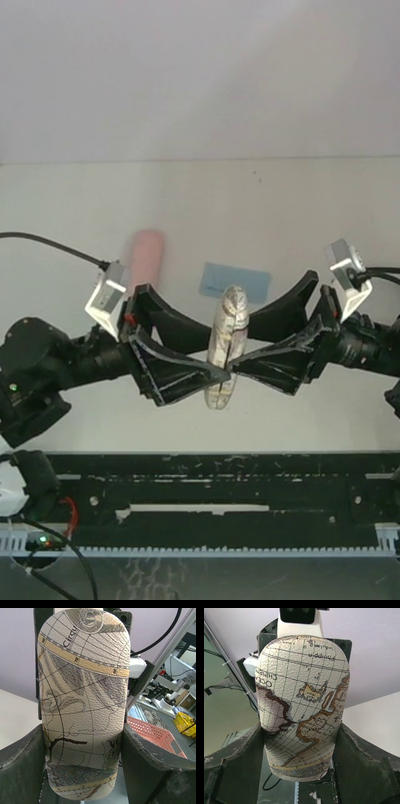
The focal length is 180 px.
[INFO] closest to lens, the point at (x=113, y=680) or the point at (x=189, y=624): The point at (x=113, y=680)
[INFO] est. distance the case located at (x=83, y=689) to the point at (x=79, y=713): 1.6 cm
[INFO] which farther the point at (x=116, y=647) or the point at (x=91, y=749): The point at (x=91, y=749)
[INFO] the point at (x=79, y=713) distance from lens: 11.7 cm
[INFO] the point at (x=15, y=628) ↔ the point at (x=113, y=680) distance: 69.2 cm
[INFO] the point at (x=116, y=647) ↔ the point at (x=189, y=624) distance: 72.5 cm
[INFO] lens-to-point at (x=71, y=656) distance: 10.5 cm
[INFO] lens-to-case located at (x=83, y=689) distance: 11.1 cm
